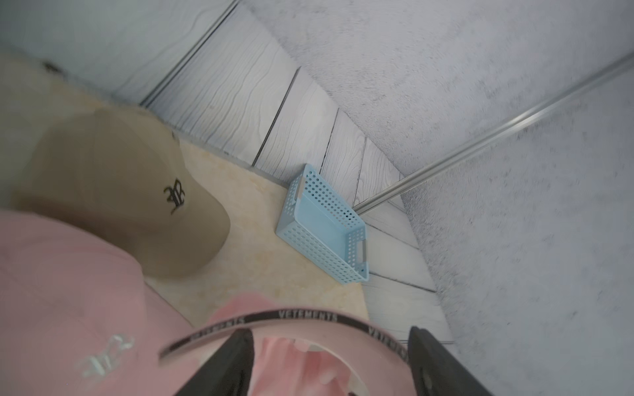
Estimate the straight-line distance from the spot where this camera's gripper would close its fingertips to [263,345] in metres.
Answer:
0.109

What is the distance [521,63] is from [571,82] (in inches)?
7.44

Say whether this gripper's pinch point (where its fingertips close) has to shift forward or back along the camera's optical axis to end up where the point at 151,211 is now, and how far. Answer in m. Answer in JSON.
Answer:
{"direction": "forward", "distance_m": 0.185}

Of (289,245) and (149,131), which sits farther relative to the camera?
(289,245)

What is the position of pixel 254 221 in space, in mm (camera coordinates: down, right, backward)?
(24, -154, -490)

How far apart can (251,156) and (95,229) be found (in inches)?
13.04

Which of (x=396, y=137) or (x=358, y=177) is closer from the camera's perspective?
(x=396, y=137)

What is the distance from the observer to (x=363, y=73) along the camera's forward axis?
1.507 feet

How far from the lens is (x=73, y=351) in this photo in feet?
0.565

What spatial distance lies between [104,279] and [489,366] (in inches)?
29.72

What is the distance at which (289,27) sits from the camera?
370 millimetres

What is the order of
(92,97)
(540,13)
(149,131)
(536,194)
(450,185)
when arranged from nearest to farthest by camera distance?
(149,131) → (92,97) → (540,13) → (536,194) → (450,185)

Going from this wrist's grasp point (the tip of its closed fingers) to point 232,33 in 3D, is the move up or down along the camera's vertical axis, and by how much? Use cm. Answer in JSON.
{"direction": "up", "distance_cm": 31.0}

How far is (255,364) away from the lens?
17.8 centimetres

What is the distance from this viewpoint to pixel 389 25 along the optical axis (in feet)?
1.296

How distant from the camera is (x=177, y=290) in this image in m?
0.324

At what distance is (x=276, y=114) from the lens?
0.470m

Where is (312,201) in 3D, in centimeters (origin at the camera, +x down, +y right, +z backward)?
(-2.3, -3.5, -65.5)

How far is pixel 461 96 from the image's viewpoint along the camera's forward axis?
54.4 centimetres

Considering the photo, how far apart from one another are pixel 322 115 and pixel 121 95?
0.360 m

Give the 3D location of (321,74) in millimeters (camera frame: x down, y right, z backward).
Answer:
(-254, -5, -444)

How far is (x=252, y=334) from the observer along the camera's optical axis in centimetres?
9.1

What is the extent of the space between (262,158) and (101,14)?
0.315m

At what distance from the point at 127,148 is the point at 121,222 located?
3.16 inches

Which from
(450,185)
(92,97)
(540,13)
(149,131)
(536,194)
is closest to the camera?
(149,131)

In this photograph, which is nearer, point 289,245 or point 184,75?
point 184,75

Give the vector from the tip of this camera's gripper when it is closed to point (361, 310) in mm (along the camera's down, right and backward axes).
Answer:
(240, 112, -590)
